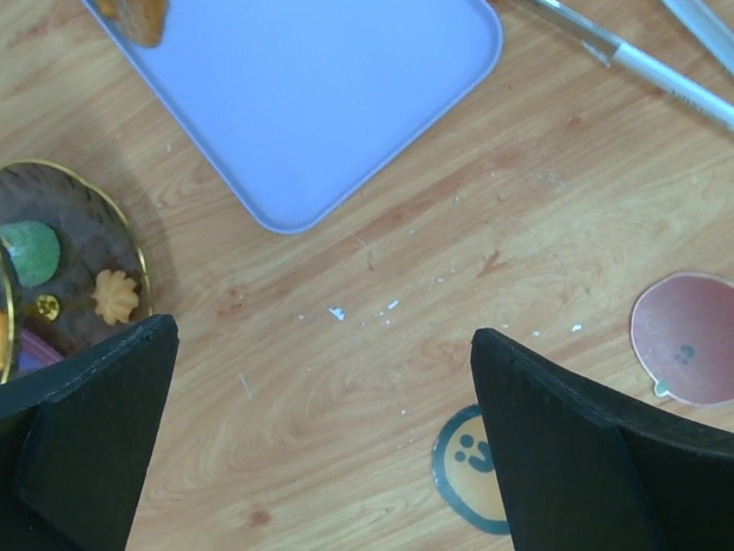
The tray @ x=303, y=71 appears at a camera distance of 0.39 m.
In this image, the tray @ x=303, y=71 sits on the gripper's left.
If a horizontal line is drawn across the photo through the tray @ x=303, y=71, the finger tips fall below it.
